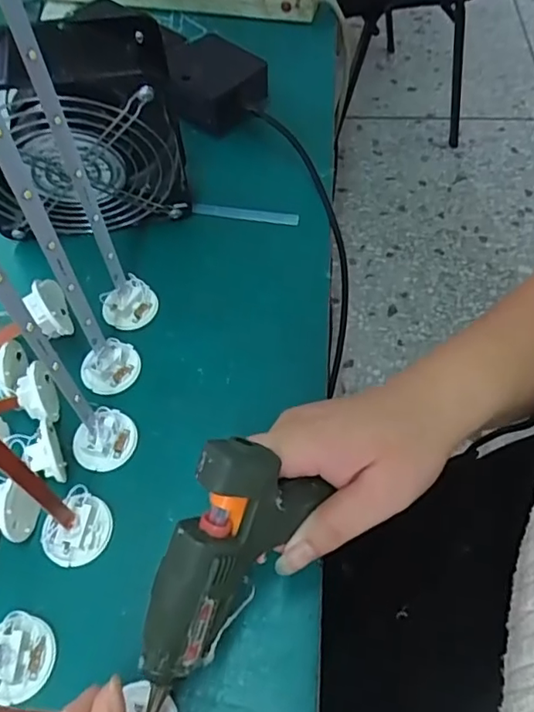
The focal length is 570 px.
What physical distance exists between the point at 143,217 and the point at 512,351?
278 mm

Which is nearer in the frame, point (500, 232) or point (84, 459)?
point (84, 459)

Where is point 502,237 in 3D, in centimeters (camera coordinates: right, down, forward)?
(56.5, -28.4, 135.5)

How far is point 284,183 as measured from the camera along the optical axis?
1.514ft

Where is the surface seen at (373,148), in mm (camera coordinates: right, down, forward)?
(292, -569, 1534)

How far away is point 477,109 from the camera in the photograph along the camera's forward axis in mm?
1550

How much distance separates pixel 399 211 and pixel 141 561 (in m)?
1.257

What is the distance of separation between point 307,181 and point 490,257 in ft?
3.320

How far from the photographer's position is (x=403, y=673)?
0.454 m

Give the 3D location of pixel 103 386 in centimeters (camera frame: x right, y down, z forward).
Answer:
(-10.8, 2.0, 37.3)

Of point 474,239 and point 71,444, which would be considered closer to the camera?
point 71,444

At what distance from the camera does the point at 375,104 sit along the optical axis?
1588mm

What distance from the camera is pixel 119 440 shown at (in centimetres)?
35.1

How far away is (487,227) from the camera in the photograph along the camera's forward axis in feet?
4.517

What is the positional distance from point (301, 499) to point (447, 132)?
151.7 cm

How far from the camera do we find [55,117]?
0.899 feet

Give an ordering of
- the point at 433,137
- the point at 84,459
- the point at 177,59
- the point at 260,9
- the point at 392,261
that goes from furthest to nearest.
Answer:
the point at 433,137 > the point at 392,261 > the point at 260,9 > the point at 177,59 > the point at 84,459

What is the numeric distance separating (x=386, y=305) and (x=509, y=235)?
365 mm

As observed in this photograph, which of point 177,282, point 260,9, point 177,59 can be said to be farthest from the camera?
point 260,9

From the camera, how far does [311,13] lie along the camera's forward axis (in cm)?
57.2

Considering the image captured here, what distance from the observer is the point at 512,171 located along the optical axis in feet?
4.800

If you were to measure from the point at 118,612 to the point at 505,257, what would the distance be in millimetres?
1257

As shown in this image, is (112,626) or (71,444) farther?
(71,444)
